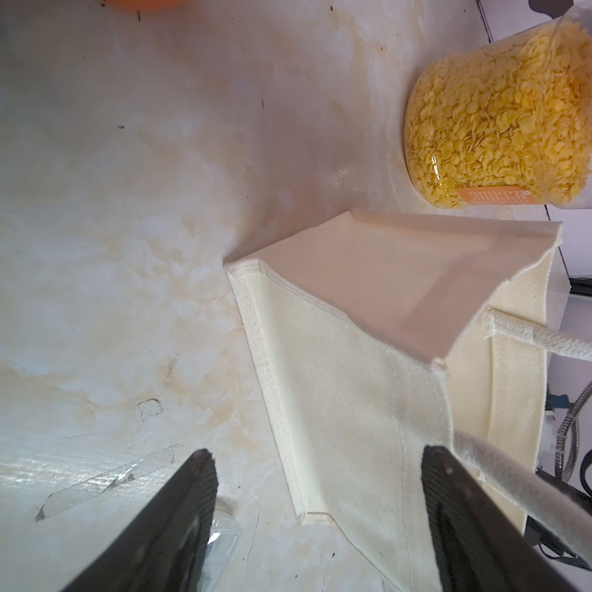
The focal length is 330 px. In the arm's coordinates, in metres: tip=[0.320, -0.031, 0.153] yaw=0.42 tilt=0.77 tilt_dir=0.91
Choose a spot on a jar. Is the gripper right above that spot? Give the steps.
Jar: at (586, 107)
Going straight down, the gripper lands at: (164, 349)
Gap right in the image ~ 0.238 m
Gap up in the image ~ 0.142 m
Image right, in the arm's axes = (cos(yaw), sin(yaw)) = (cos(0.42), sin(0.42)) = (0.913, 0.408)
Image up, in the arm's axes = (-sin(yaw), cos(yaw)) = (-0.408, 0.913)
Move = gap right * image right + gap up * image up = 0.238 * (0.913, 0.408) + 0.142 * (-0.408, 0.913) = (0.159, 0.227) m
New position = tip + move = (0.320, -0.031) + (0.159, 0.227) = (0.479, 0.196) m
Distance to move = sqrt(0.159**2 + 0.227**2) = 0.277 m
Lined up (within 0.02 m)? 0.277 >= 0.02, so no
